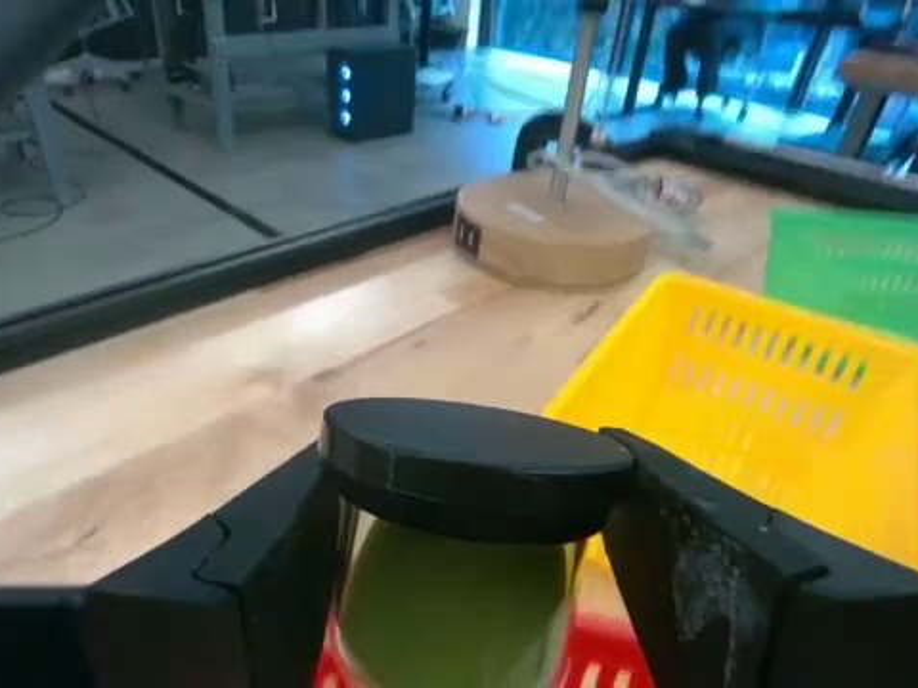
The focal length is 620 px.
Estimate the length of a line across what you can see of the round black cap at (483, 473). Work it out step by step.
Actual size: about 4.1 cm
Edge pixels: (320, 451), (619, 493)
Apparent size = sqrt((619 - 320)^2 + (493 - 451)^2) = 302 px
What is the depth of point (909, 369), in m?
0.249
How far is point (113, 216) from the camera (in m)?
2.553
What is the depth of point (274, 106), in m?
4.099
